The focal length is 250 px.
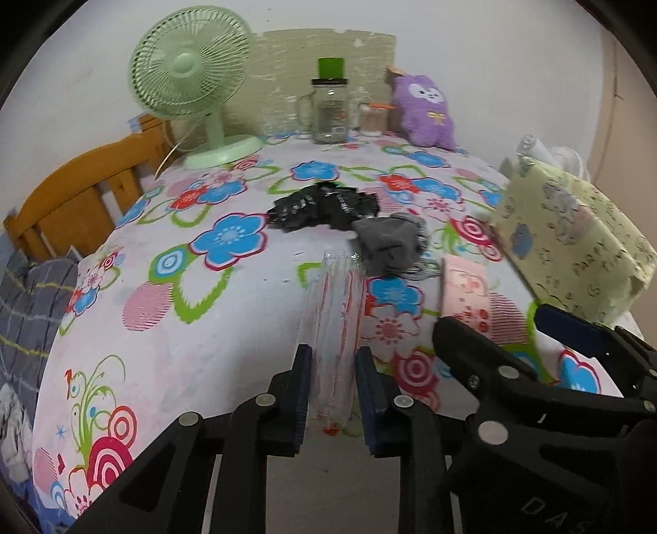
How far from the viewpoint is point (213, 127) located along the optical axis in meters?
0.388

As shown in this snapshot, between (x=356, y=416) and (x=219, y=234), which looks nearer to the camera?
(x=356, y=416)

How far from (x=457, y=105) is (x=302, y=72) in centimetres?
43.5

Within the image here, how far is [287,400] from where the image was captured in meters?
0.075

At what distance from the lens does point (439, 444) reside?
0.170 feet

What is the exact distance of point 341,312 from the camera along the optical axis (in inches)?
5.14

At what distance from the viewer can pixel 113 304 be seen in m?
0.175

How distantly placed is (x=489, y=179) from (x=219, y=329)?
1.558 feet

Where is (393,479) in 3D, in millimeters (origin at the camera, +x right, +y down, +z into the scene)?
(32, 98, 99)

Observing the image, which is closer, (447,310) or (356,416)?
(356,416)

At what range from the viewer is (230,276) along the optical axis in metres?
0.197

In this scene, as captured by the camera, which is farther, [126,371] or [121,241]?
[121,241]

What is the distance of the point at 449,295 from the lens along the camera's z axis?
167 mm

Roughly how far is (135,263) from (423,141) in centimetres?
55.6

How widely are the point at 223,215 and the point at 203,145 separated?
33.3 centimetres

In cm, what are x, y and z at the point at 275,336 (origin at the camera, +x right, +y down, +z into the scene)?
(-3.6, 3.2, 15.9)

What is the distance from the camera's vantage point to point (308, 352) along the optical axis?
10.7 cm

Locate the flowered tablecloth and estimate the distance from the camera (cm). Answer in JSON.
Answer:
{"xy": [230, 329], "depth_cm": 16.3}
